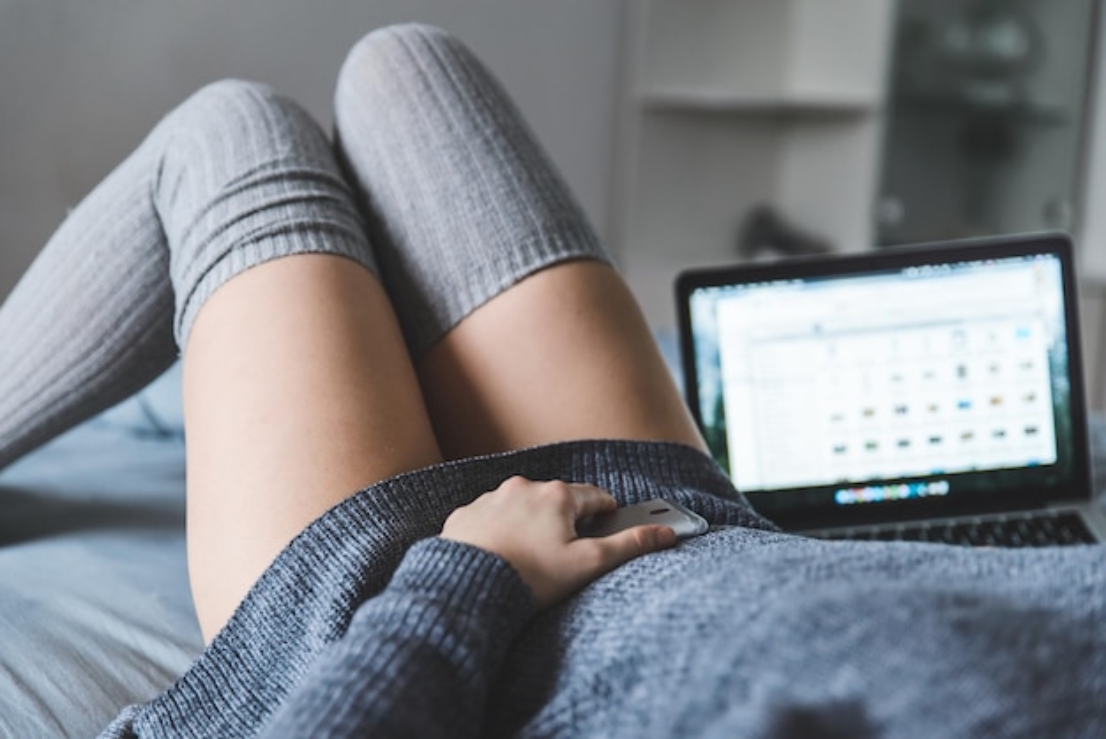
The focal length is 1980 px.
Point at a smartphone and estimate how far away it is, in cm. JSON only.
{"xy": [643, 515], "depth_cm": 114.8}
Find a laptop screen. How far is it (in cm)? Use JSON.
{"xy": [889, 379], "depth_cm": 163.1}
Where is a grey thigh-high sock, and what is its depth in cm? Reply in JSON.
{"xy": [449, 177], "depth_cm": 137.2}
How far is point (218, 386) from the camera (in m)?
1.236
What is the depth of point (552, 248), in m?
1.345
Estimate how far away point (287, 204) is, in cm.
131.2
